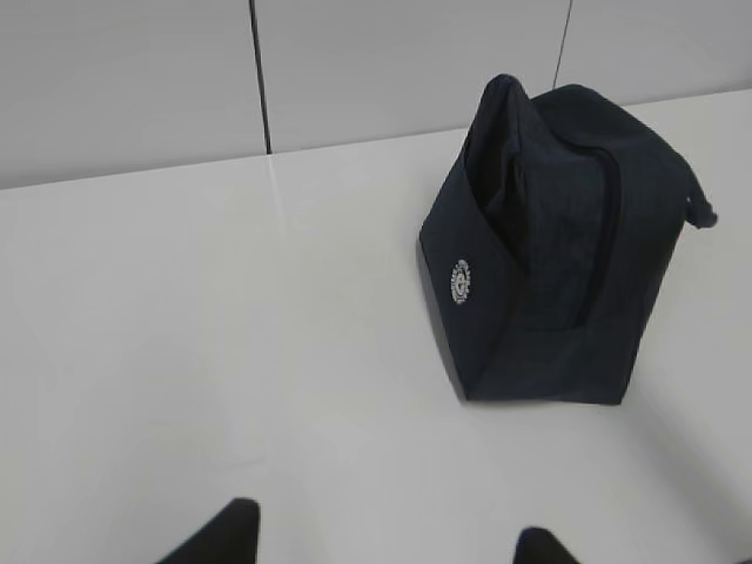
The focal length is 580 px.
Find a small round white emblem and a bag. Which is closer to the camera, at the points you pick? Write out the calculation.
Small round white emblem: at (461, 275), depth ≈ 40.2 cm
Bag: at (565, 202), depth ≈ 31.7 cm
Comparison: 31.7 < 40.2
Closer to the camera: bag
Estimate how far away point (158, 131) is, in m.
0.580
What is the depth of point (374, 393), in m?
0.411
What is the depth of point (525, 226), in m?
0.324
